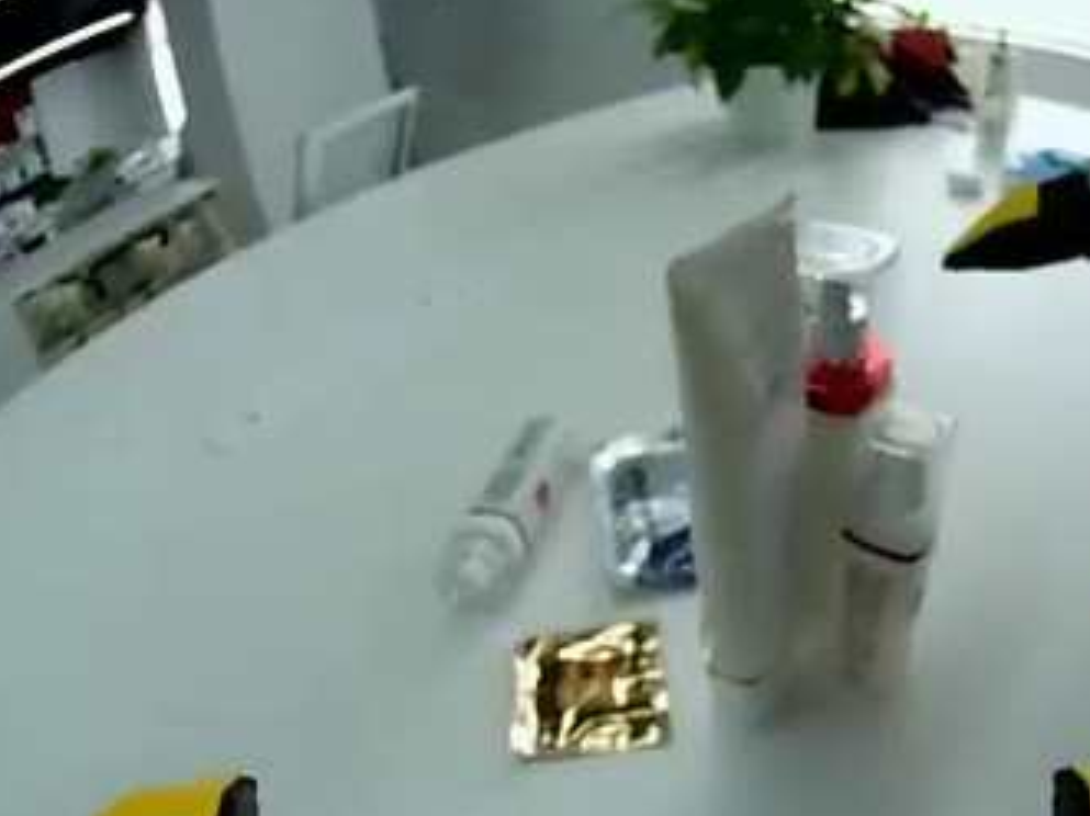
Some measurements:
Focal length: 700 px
gripper opening for the gold foil sachet at [591, 689] = 6.4 centimetres.
closest between the silvery-blue sachet at [643, 508] and the potted plant = The silvery-blue sachet.
